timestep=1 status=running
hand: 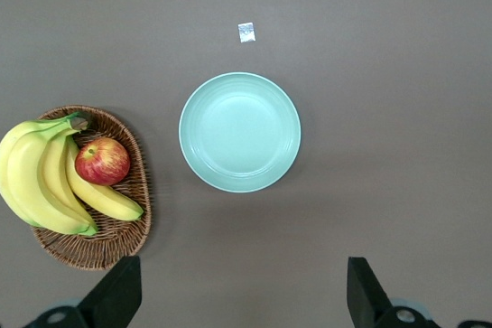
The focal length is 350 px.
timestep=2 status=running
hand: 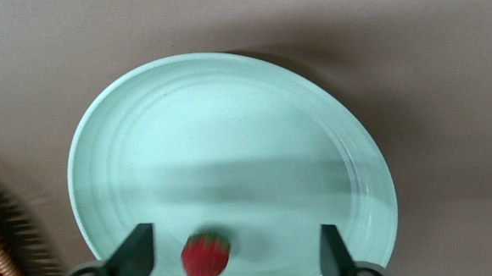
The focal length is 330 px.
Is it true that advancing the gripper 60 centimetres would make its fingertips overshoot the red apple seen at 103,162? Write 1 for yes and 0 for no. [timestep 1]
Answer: 1
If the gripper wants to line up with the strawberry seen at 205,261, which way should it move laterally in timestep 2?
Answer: Left.
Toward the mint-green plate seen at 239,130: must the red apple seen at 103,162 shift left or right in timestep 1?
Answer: Right.
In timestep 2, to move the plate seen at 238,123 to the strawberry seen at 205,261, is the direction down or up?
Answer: Down.
